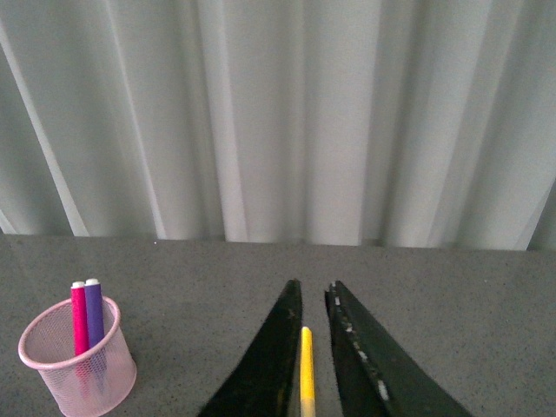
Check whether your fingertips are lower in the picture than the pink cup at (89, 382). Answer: No
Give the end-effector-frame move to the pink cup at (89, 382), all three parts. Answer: Left 190mm; down 238mm; forward 128mm
